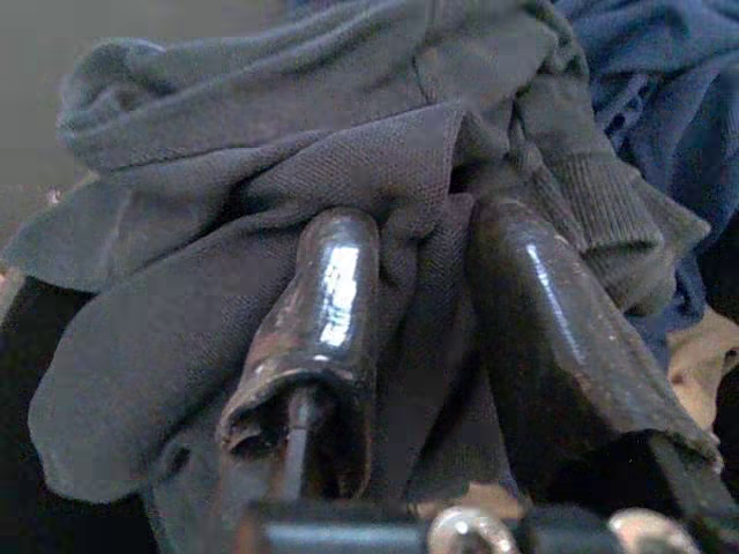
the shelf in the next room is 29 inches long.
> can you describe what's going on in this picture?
a gripper with two shiny, dark-covered fingers is reaching down onto a bunched-up pile of grey cloth. some blue fabric sits behind it on the right, and there's a bit of tan material near the right edge. the image is a little blurry.
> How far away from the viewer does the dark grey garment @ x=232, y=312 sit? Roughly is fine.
roughly 0.09 metres
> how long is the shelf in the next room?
29 inches
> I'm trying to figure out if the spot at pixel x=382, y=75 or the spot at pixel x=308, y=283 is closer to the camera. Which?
the spot at pixel x=308, y=283
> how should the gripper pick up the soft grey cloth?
pinch a fold and lift gently
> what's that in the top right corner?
it's a crumpled piece of blue fabric.
